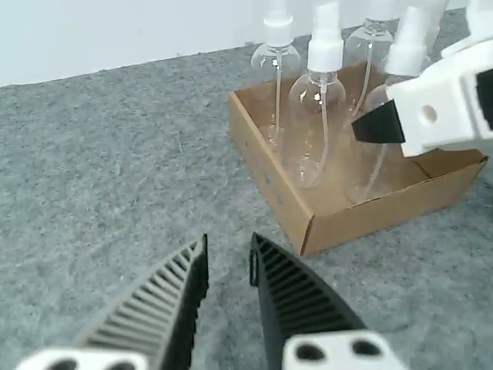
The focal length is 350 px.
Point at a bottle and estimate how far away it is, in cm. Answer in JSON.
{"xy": [317, 94], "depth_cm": 24.1}
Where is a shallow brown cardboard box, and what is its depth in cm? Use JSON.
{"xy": [319, 220], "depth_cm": 22.5}
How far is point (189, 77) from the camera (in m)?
0.421
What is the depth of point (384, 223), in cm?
26.6
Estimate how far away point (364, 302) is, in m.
0.236
